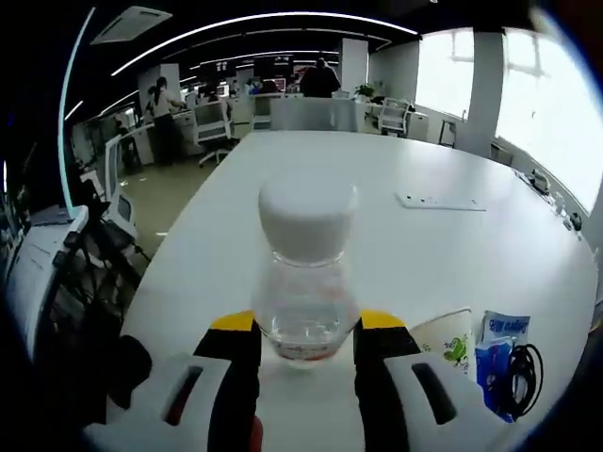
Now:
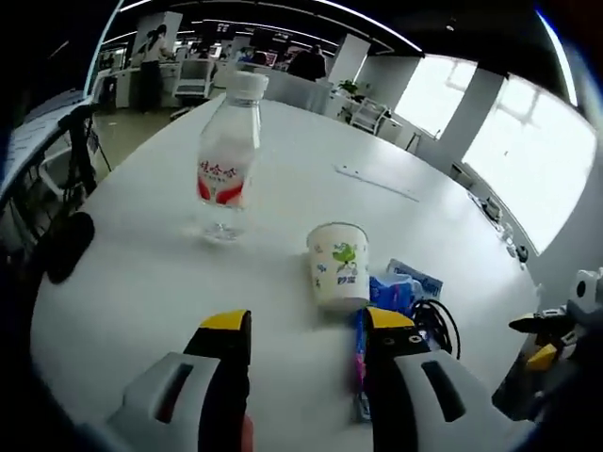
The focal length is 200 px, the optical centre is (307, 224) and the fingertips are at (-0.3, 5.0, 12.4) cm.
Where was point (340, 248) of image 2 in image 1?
[452, 345]
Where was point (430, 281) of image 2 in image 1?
[520, 320]
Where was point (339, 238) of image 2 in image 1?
[449, 334]
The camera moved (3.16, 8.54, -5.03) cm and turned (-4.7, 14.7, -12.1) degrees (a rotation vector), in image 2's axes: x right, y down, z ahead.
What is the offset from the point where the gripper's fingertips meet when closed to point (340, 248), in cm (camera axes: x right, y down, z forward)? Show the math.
Same point in image 1: (452, 345)
Lens distortion: too large to triangulate
Estimated depth: about 19.1 cm
Right of the camera = (x - centre x) * depth / focal length = (340 - 307) * 19.1 / 200 = 3.2 cm
Down from the camera = (y - centre y) * depth / focal length = (248 - 224) * 19.1 / 200 = 2.3 cm
From the fingertips = (right, down, depth) - fingertips = (3.2, 2.3, 19.1) - (-0.3, 5.0, 12.4) = (3.5, -2.7, 6.7) cm
Is that point where the fingertips would close? no
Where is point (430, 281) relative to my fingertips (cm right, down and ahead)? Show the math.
Same point in image 1: (520, 320)
Lens distortion: too large to triangulate
Estimated depth: about 24.7 cm
Right of the camera: about 18.2 cm
Down from the camera: about 8.4 cm
From the fingertips = (right, down, depth) - fingertips = (18.2, 8.4, 24.7) - (-0.3, 5.0, 12.4) = (18.5, 3.4, 12.3) cm
Is that point where the fingertips would close? no
